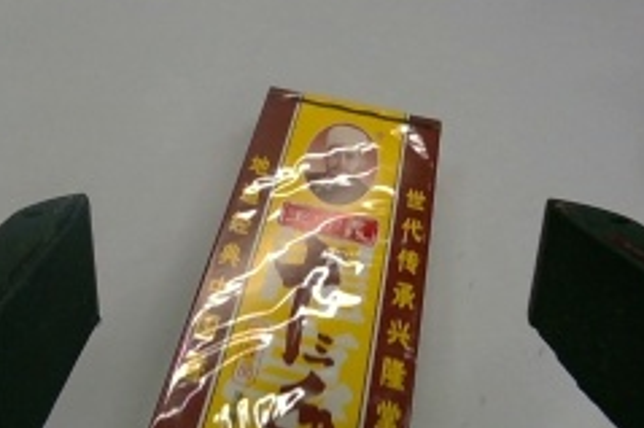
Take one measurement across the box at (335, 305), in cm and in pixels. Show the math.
Real span ≈ 5.8 cm
Endpoints: (203, 278), (419, 323)
Span in pixels = √((419 − 203)² + (323 − 278)²) = 221 px
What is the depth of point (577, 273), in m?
0.083
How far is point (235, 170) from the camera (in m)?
0.208
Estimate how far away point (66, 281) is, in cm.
8.4
